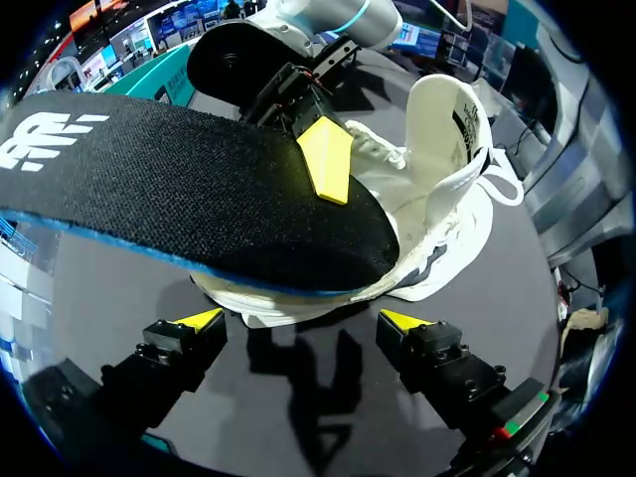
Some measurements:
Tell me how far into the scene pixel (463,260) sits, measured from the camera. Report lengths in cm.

15.4 centimetres

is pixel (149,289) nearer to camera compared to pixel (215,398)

Nope

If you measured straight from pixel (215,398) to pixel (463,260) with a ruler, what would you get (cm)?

26.6 centimetres

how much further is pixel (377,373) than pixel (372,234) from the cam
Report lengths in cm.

4.0 centimetres

